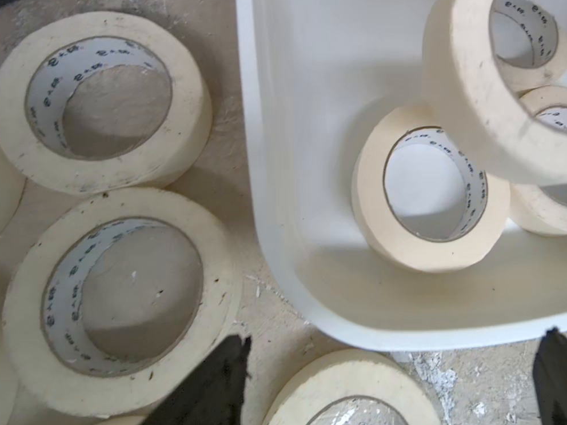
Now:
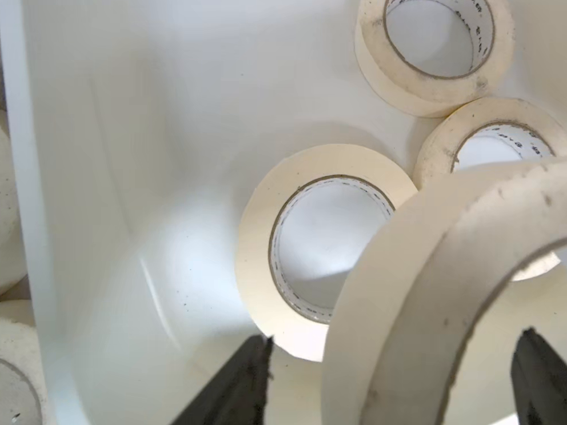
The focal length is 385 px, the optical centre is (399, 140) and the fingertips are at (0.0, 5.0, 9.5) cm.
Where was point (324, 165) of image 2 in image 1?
[426, 119]
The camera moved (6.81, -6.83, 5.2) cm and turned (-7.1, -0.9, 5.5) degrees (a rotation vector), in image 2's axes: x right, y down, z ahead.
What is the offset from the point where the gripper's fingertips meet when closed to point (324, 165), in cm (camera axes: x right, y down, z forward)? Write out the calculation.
In image 1: (426, 119)
Lens distortion: small
Without the rotation = (426, 119) rotated by (7.1, 0.9, -5.5) degrees = (428, 68)
Parallax in x = 428 - 324 = 104 px
Pixels from centre = 428 - 399 = 29 px
Depth = (focal length * move right - pixels from centre * move ahead) / parallax = (385 * 6.81 - 29 * 5.2) / 104 = (2621.85 - 150.8) / 104 = 2471.05 / 104 = 23.8 cm
Right of the camera = (x - centre x) * depth / focal length = (324 - 399) * 23.8 / 385 = -4.6 cm
Down from the camera = (y - centre y) * depth / focal length = (165 - 140) * 23.8 / 385 = 1.5 cm
From the fingertips = (right, down, depth) - fingertips = (-4.6, 1.5, 23.8) - (0.0, 5.0, 9.5) = (-4.6, -3.5, 14.3) cm
Between the fingers? no
